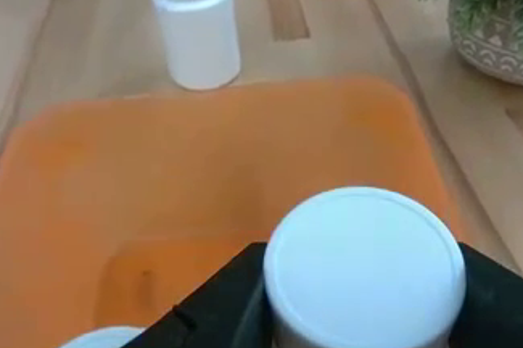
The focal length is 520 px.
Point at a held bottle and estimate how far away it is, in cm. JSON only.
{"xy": [361, 297], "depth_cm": 8.9}
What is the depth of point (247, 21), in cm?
33.8
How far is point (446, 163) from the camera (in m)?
0.25
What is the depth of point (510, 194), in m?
0.24
